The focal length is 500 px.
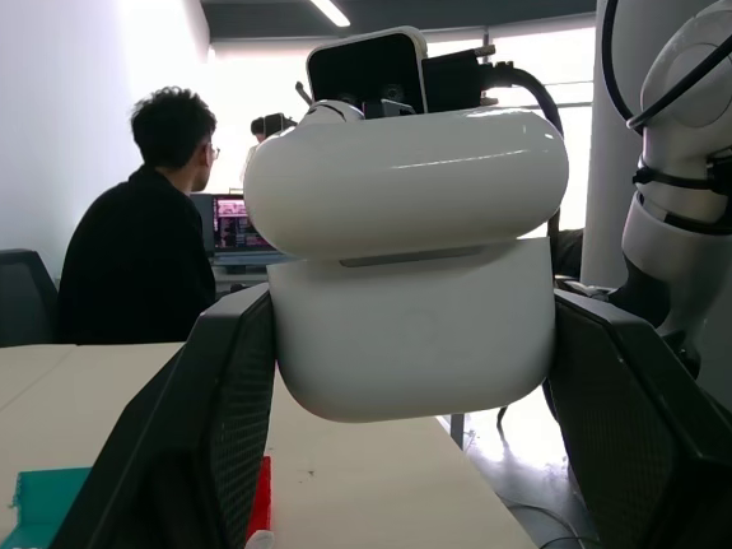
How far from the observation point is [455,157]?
0.073 meters

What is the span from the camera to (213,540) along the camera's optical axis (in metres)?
0.065

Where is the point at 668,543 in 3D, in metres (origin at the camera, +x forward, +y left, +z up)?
(0.061, -0.038, -0.033)

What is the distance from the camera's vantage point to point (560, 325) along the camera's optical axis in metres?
0.085

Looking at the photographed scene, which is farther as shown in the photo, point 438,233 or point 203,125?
point 203,125

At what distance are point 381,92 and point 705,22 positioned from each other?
0.178 m

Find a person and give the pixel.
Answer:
(136, 268)

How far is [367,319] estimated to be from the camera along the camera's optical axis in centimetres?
8.5

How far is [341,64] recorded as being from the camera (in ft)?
0.665

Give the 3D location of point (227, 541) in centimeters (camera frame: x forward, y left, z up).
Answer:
(6.7, 1.8, -3.5)

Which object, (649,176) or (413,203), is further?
(649,176)

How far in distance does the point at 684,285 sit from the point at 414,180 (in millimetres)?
287

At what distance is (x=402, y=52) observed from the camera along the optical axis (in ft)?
0.650

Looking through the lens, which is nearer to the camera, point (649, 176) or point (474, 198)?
point (474, 198)

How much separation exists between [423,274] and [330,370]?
0.074 feet

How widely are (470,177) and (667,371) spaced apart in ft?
0.121

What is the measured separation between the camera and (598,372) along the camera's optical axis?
2.84 inches

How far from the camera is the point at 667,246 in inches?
11.32
